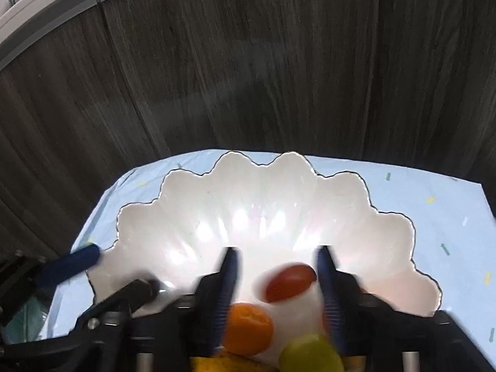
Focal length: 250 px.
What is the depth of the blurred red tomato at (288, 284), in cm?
12.1
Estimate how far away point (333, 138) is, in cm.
54.6
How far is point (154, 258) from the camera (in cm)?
22.6
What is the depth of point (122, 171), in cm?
40.0
